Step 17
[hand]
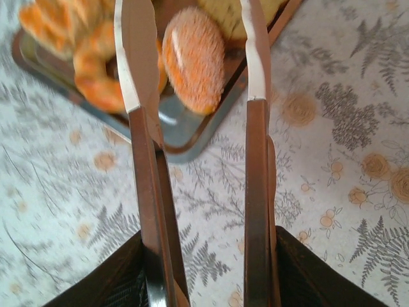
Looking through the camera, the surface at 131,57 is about 104 mm away.
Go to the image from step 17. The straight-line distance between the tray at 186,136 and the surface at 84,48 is 145 mm.
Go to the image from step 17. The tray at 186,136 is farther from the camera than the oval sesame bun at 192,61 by 42 mm.
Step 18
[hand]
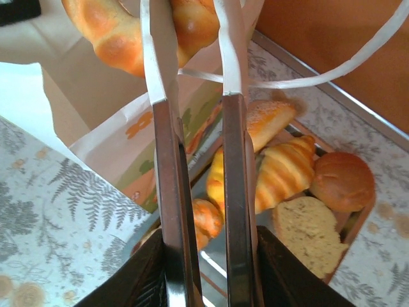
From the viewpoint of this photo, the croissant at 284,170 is 357 mm away.
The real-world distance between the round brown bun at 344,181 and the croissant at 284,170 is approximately 88 mm.
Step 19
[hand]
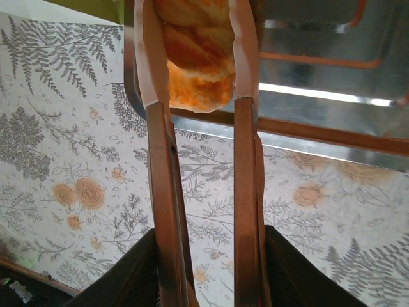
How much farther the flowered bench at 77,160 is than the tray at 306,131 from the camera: 87 mm.
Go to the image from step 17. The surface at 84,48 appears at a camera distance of 267 mm.
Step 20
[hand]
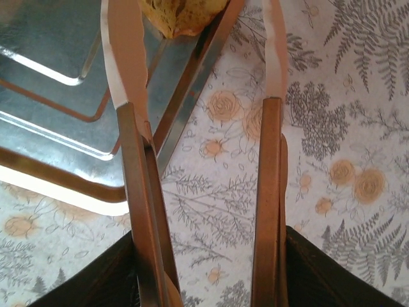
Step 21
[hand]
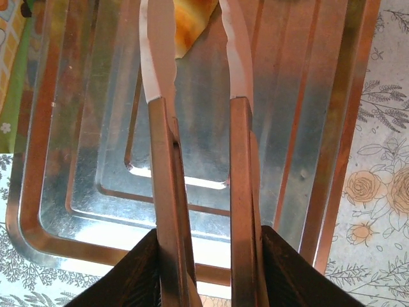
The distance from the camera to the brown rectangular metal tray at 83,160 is 204 mm.
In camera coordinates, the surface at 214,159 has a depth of 203 mm.
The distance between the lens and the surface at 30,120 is 200 mm.
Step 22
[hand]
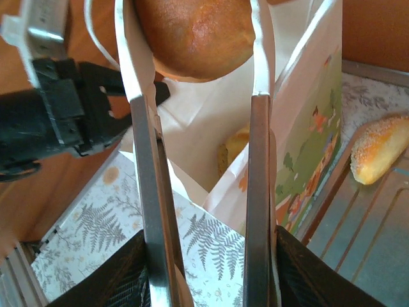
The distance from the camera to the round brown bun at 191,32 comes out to 122 mm.
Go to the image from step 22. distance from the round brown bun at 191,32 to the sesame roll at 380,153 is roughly 319 mm
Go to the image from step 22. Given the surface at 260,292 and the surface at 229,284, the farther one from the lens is the surface at 229,284.
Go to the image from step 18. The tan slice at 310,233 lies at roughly 356 mm from the camera.
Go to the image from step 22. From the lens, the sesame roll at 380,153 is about 326 mm away.
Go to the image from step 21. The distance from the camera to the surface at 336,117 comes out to 198 mm.
